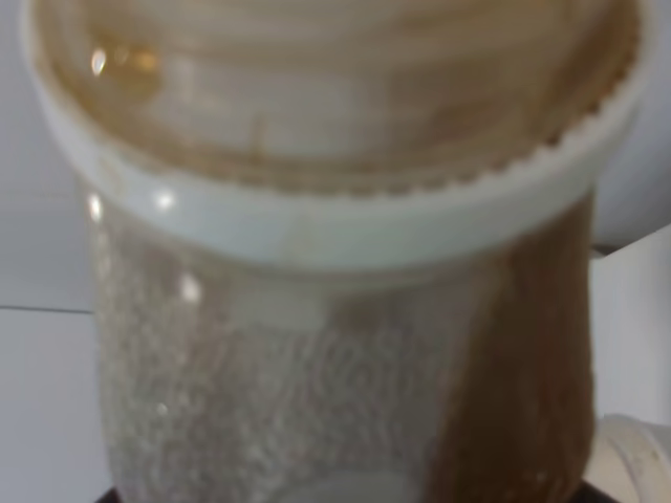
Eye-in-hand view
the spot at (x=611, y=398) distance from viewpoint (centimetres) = 39
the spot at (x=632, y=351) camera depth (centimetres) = 37
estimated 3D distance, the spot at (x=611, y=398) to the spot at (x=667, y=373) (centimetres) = 5
